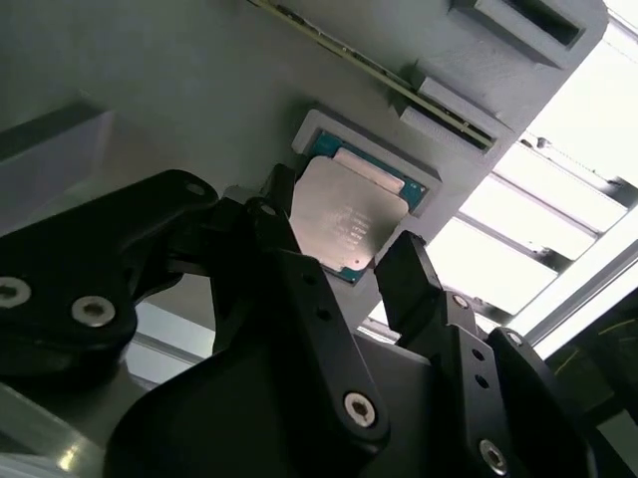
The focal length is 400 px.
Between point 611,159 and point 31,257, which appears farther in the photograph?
point 611,159

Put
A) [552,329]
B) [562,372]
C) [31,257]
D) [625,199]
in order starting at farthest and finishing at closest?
[562,372]
[552,329]
[625,199]
[31,257]

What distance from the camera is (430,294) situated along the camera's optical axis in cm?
12.5

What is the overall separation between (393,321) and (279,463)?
8.3cm

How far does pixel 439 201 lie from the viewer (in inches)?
6.46

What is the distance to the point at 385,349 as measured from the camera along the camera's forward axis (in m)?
0.09

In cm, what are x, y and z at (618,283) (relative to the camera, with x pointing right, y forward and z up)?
(14.5, 18.7, -2.2)

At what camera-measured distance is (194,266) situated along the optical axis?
0.352 ft

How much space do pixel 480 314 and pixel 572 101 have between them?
0.11 metres

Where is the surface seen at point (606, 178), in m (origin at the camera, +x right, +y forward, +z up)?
(0.121, 0.164, 0.024)

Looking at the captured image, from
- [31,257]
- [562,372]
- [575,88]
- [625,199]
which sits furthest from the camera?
[562,372]

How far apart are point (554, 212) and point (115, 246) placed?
0.571 ft

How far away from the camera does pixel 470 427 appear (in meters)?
0.07

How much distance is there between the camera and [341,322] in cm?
8.0

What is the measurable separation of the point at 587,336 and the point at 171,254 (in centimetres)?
147.9

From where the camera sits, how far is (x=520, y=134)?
148 millimetres

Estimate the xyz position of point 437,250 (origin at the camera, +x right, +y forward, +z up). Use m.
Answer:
(0.056, 0.184, -0.006)

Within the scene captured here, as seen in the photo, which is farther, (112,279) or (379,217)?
(379,217)

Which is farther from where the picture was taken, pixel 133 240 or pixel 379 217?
pixel 379 217

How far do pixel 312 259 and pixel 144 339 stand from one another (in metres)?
0.18

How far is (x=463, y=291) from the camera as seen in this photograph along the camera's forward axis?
19.7 cm

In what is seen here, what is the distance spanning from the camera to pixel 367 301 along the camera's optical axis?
0.20 metres

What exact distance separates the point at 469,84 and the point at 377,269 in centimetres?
7.6
